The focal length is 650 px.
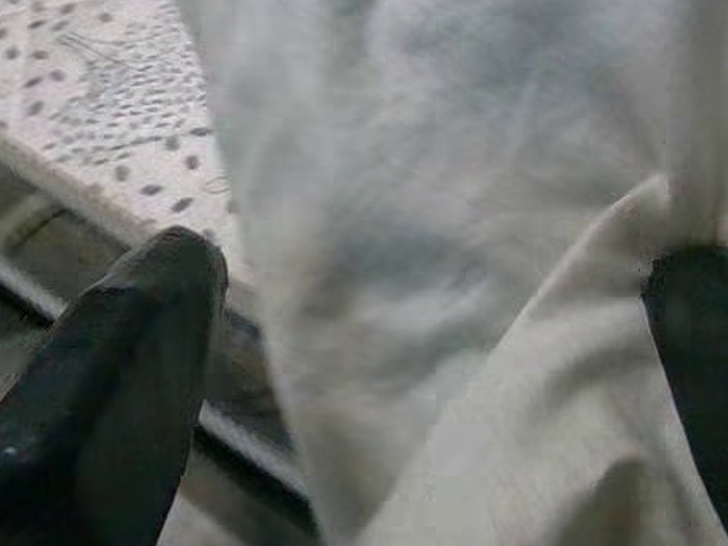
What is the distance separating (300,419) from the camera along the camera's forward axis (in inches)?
5.07

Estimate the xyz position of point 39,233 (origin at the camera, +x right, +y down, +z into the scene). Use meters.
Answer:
(-0.139, -0.017, 0.284)

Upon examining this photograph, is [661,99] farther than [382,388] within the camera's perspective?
No

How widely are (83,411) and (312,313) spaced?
65mm

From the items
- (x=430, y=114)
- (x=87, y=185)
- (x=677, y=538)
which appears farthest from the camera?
(x=87, y=185)

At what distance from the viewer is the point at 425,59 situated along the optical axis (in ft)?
0.35

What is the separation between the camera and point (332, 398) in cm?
12.5

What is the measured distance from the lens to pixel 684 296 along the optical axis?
8.7 cm

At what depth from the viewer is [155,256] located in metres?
0.09

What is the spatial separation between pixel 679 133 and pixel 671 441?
0.04 metres

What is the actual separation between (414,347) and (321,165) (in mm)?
37

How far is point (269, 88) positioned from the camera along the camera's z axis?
0.13 meters

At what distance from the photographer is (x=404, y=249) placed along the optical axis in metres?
0.11

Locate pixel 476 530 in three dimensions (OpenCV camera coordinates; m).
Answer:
(0.014, 0.032, 0.082)

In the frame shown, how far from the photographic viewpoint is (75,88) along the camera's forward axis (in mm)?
307

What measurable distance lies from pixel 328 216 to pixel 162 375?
5.0cm

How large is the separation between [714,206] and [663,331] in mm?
21

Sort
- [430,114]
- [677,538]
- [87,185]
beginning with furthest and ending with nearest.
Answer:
[87,185] → [430,114] → [677,538]

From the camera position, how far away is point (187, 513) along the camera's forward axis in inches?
25.34

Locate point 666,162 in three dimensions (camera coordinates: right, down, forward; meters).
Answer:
(0.044, -0.016, 0.093)

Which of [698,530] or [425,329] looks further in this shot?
[425,329]

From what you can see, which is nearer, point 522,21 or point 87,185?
point 522,21
